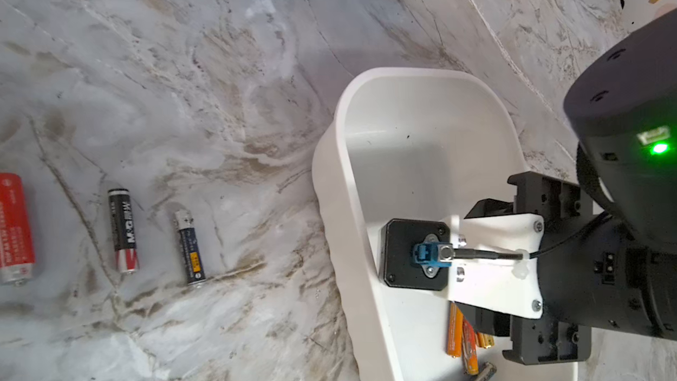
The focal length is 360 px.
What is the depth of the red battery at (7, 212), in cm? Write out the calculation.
Actual span ≈ 4.9 cm
Edge pixels: (1, 173), (19, 284)
Span in pixels = √((19 − 1)² + (284 − 173)²) = 112 px
Distance = focal length × actual span / span in pixels = 360 × 4.9 / 112 = 15.8 cm
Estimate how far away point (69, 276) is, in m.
0.183
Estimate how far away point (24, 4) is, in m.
0.193
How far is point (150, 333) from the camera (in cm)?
19.6
